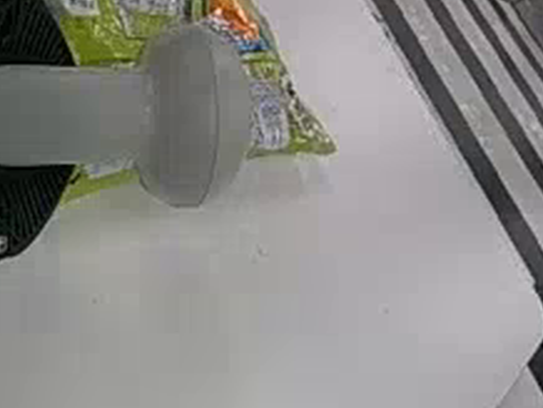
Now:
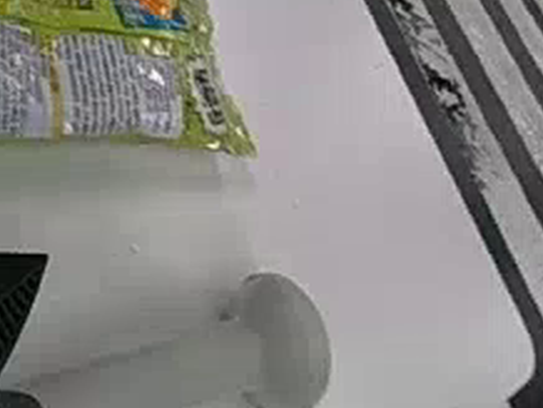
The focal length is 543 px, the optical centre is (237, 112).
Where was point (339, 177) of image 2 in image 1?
[385, 173]
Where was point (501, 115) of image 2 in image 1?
[448, 101]
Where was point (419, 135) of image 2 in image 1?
[433, 130]
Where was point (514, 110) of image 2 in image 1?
[458, 95]
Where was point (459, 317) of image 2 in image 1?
[489, 287]
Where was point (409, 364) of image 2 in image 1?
[463, 330]
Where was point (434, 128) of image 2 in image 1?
hidden
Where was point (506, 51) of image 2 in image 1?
[447, 40]
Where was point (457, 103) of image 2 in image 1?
hidden
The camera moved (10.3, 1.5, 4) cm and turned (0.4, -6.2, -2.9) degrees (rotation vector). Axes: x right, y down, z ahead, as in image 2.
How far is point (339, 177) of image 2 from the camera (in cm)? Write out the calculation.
Match in image 1: (385, 173)
Lens distortion: small
With the camera's turn undone = (385, 173) rotated by (-0.4, 6.2, 2.9) degrees = (447, 188)
Shift in x = 447 − 339 = 108 px
Pixels from centre = 447 − 237 = 210 px
Depth = (focal length × move right − pixels from centre × move ahead) / shift = (543 × 10.3 − 210 × 4) / 108 = (5592.9 − 840) / 108 = 4752.9 / 108 = 44.0 cm
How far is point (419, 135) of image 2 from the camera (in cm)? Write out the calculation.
Match in image 1: (433, 130)
Lens distortion: small
With the camera's turn undone = (433, 130) rotated by (-0.4, 6.2, 2.9) degrees = (501, 147)
Shift in x = 501 − 419 = 82 px
Pixels from centre = 501 − 237 = 264 px
Depth = (focal length × move right − pixels from centre × move ahead) / shift = (543 × 10.3 − 264 × 4) / 82 = (5592.9 − 1056) / 82 = 4536.9 / 82 = 55.3 cm
